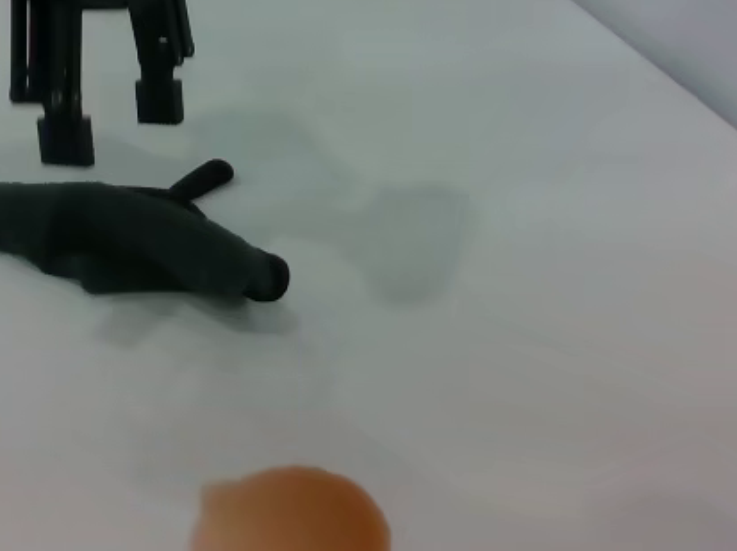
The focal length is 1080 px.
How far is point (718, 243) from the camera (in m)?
0.535
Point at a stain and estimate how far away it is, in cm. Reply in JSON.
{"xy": [295, 532], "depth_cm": 35.6}
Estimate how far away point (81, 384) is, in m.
0.405
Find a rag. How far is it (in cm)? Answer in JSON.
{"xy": [124, 243], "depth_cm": 44.1}
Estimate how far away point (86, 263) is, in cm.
44.8
